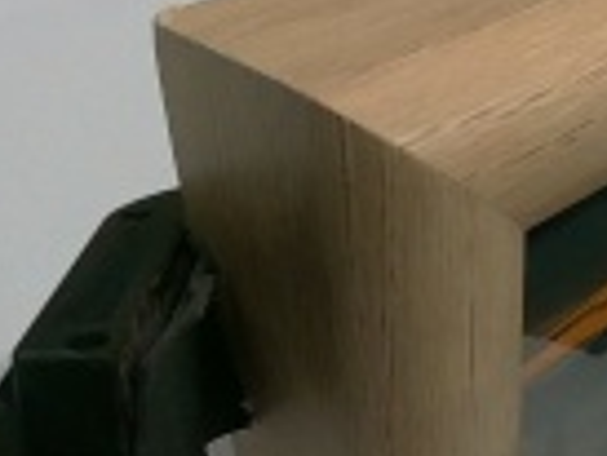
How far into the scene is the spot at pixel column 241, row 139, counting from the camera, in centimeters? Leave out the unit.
7.2
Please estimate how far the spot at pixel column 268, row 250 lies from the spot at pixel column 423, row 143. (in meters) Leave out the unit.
0.019
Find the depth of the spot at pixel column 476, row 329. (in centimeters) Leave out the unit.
7.1
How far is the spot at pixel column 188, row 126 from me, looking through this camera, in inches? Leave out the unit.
3.1
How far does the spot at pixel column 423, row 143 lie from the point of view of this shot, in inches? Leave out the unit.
2.5
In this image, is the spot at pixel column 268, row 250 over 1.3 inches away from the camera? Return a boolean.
True
